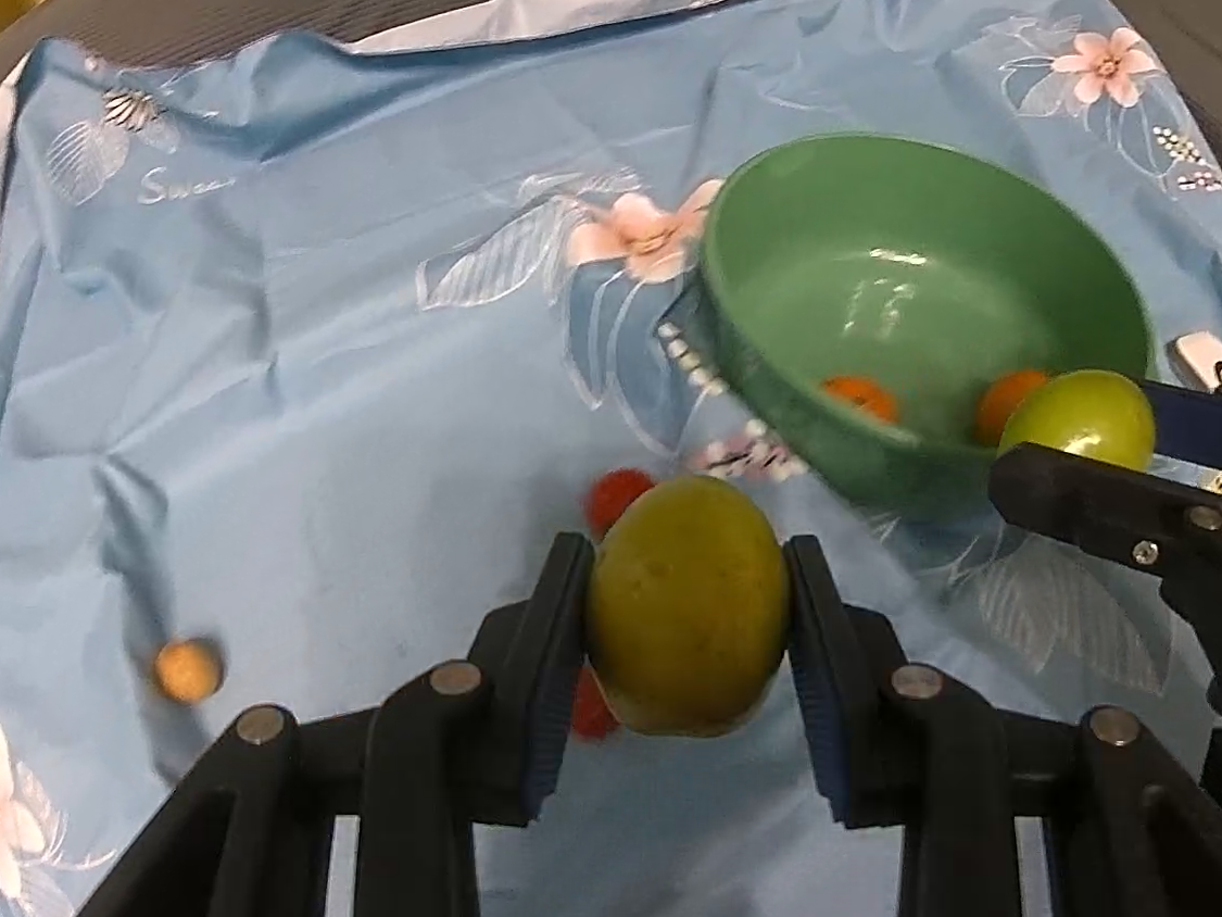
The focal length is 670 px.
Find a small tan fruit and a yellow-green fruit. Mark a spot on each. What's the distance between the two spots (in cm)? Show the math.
Small tan fruit: pixel (188, 667), depth ≈ 18.7 cm
Yellow-green fruit: pixel (688, 620), depth ≈ 9.3 cm
Difference across the image ≈ 21.1 cm
Depth difference = 18.7 - 9.3 = 9.4 cm
Total distance = √(difference across the image² + depth difference²) = √(21.1² + 9.4²) = 23.1 cm
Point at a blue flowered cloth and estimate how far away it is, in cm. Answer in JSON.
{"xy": [313, 350], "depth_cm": 28.4}
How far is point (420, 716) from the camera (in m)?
0.067
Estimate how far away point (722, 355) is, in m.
0.276
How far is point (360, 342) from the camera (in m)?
0.294
